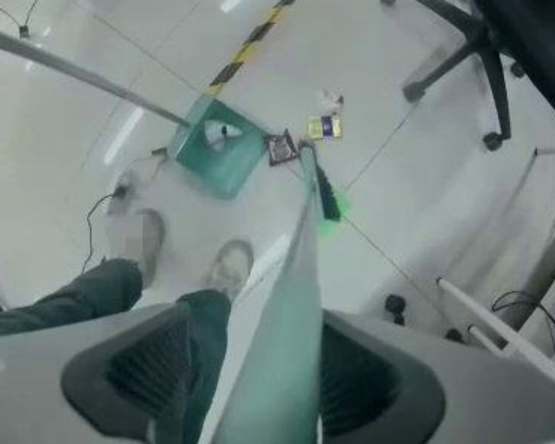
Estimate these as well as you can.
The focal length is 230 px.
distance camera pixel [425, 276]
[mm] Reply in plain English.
Relative to the camera, pixel [425, 276] sits at a depth of 761 millimeters.
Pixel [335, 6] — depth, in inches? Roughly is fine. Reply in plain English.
The estimated depth of pixel [335, 6] from the camera is 22 inches.
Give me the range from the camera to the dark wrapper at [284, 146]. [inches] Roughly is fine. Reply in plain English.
Along the camera's viewing axis, the dark wrapper at [284, 146] is 26 inches out.
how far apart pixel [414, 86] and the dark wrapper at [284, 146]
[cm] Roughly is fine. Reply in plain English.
The distance of pixel [414, 86] from the dark wrapper at [284, 146] is about 45 centimeters.
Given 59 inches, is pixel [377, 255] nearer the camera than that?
yes
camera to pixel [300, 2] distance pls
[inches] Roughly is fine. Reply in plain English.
In camera coordinates, pixel [300, 2] has a depth of 22 inches.
